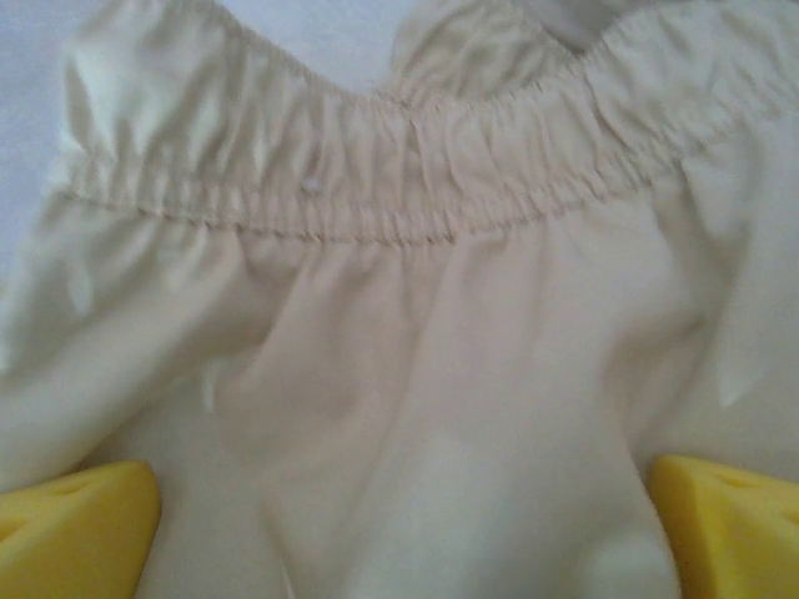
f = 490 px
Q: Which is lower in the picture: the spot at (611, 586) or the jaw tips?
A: The spot at (611, 586) is lower in the picture.
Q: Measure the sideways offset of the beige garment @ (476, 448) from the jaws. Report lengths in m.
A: Best guess: 0.013 m to the right.
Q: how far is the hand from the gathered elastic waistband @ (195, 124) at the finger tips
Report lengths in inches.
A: Something like 3.6 in.
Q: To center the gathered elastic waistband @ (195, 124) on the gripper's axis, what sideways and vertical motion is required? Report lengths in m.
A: Shift 0.048 m to the left and 0.059 m up.
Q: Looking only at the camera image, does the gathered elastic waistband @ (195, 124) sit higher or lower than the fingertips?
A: The gathered elastic waistband @ (195, 124) is higher in the camera image.
